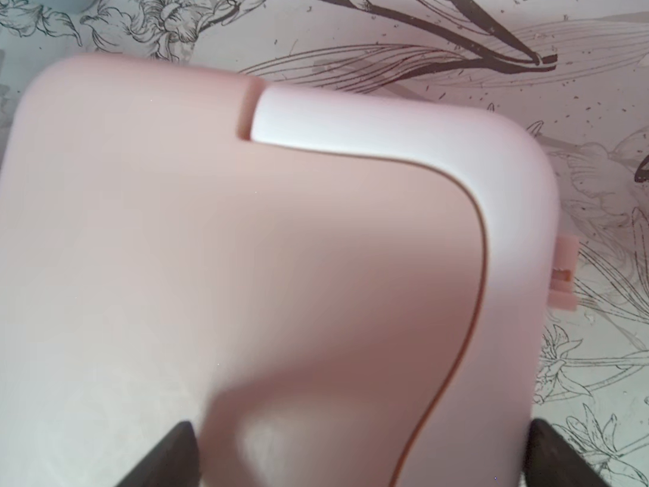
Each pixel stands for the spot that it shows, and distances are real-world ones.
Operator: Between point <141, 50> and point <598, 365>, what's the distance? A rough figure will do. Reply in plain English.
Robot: It comes to 35 centimeters.
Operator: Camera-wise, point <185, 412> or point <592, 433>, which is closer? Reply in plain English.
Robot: The nearer one is point <185, 412>.
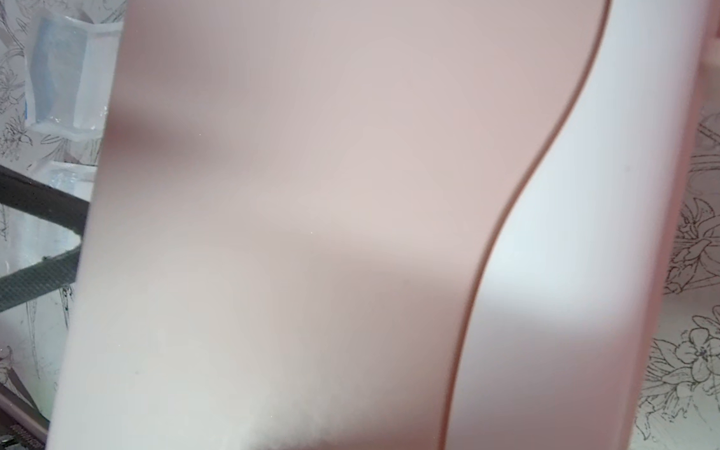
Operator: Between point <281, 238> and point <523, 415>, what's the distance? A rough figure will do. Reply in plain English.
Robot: It comes to 6 centimeters.
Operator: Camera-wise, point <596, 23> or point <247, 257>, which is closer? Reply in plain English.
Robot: The nearer one is point <596, 23>.
